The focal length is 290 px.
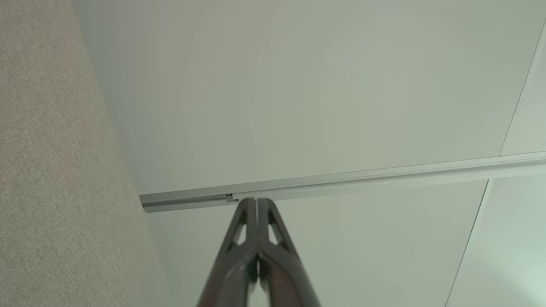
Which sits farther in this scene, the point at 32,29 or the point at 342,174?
the point at 342,174

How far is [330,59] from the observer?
661mm

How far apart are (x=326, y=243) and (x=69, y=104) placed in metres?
0.792

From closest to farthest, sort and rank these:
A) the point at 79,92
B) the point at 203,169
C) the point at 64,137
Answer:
the point at 64,137, the point at 79,92, the point at 203,169

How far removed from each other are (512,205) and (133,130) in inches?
45.06

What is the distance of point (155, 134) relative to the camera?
0.674 m

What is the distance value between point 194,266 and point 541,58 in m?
1.076

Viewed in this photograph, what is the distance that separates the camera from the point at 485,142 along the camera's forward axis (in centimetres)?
81.1

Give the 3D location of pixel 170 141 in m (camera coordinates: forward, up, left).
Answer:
(0.686, 0.028, 0.242)

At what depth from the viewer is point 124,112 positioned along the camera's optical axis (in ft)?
2.114

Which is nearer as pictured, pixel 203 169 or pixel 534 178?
pixel 203 169

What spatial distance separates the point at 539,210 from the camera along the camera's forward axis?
957 mm

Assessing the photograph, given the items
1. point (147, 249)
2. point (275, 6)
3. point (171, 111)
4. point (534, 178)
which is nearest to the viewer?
point (147, 249)

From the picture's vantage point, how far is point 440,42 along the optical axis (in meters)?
0.677

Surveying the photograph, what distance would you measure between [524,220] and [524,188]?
0.142 metres

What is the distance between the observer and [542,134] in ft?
2.716

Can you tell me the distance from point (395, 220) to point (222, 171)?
55.5 cm

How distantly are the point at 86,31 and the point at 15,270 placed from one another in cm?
54.1

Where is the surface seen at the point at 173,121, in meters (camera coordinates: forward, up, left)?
(0.668, 0.073, 0.227)

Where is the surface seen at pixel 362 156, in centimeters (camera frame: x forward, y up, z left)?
(77.8, -0.9, -23.6)

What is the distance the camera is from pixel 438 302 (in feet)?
3.615

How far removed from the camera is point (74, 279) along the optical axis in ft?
0.750

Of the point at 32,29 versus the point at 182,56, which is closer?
the point at 32,29
